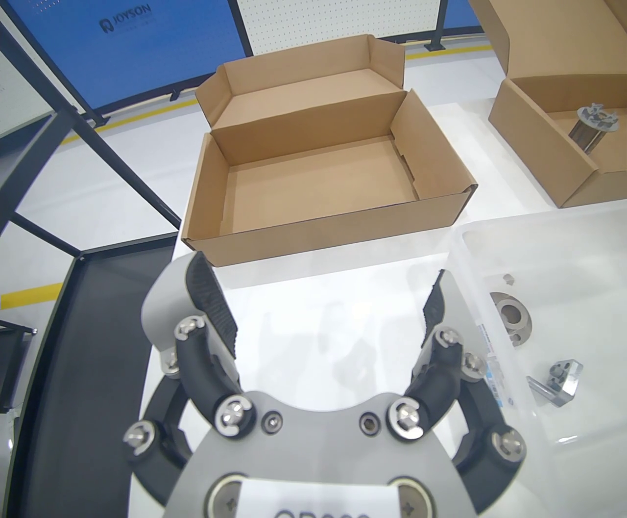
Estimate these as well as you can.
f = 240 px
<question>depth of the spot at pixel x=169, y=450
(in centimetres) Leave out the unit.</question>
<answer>6.7</answer>
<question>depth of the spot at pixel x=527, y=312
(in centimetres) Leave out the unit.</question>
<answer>21.7</answer>
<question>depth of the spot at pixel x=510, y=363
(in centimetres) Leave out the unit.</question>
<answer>14.8</answer>
